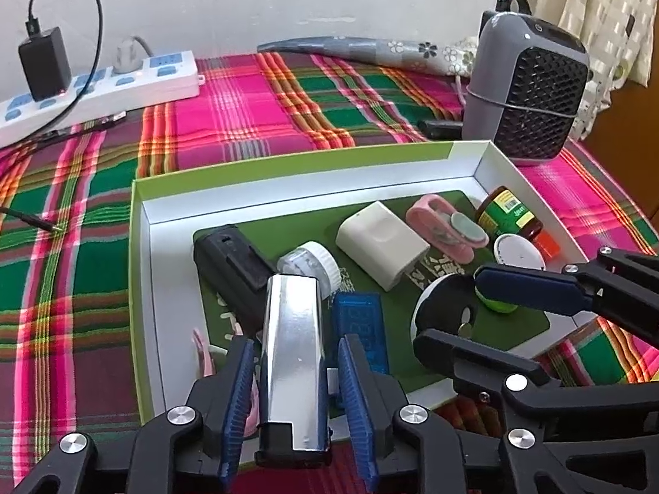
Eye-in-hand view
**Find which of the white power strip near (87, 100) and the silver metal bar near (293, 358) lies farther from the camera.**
The white power strip

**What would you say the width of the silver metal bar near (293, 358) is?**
2.2 cm

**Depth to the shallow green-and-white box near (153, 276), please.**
17.9 cm

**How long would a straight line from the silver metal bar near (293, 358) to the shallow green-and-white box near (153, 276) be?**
9.8 cm

